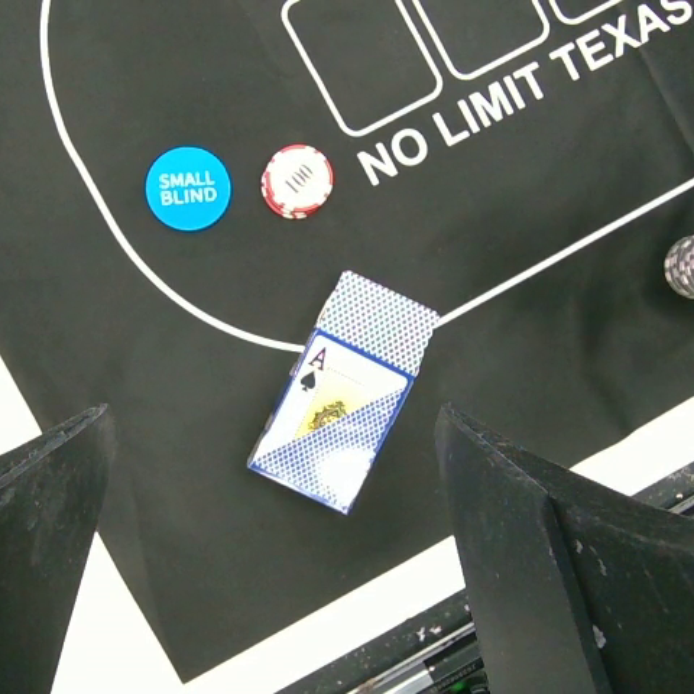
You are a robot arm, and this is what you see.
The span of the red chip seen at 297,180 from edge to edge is 0.045 meters.
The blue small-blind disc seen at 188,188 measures 0.051 meters across.
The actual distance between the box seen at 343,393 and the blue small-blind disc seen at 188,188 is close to 0.154 meters.
